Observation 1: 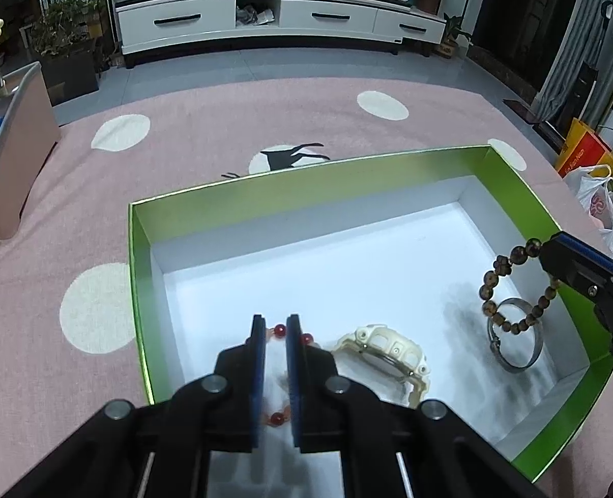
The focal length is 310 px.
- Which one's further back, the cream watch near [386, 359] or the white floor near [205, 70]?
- The white floor is further away.
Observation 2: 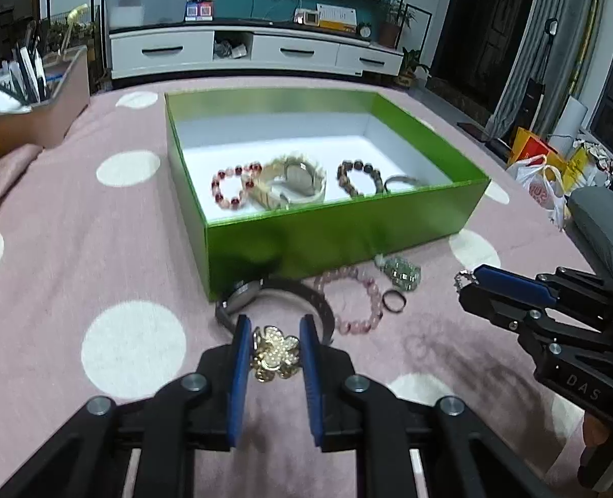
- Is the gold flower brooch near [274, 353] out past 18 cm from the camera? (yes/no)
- no
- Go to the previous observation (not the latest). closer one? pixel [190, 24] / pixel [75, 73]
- Pixel [75, 73] is nearer.
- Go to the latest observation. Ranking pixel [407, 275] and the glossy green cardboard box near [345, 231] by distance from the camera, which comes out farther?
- That would be pixel [407, 275].
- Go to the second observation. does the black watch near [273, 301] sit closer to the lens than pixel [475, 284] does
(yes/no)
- no
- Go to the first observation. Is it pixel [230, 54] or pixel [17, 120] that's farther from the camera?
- The farther one is pixel [230, 54].
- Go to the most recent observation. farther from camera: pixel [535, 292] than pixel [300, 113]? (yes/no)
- no
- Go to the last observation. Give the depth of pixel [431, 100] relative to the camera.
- 238.0 cm.
